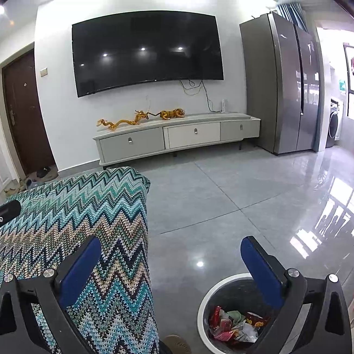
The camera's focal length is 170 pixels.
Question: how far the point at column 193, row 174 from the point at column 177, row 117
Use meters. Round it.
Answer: My estimate is 0.64 meters.

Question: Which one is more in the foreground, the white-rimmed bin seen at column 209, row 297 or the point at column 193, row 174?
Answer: That's the white-rimmed bin seen at column 209, row 297.

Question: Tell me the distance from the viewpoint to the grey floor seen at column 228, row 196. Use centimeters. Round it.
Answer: I'd estimate 114 centimeters.

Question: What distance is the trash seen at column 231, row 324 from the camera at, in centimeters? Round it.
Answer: That's 35 centimeters.

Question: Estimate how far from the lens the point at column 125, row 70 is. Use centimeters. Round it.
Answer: 134 centimeters.

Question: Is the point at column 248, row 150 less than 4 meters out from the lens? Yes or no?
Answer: yes

